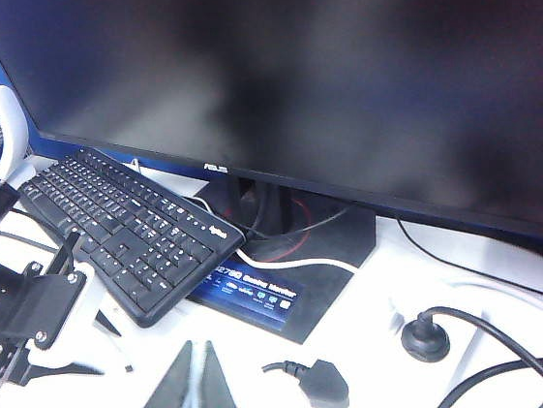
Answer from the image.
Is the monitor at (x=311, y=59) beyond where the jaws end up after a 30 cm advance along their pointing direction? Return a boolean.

false

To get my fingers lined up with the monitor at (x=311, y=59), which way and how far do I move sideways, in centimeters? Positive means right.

5.5

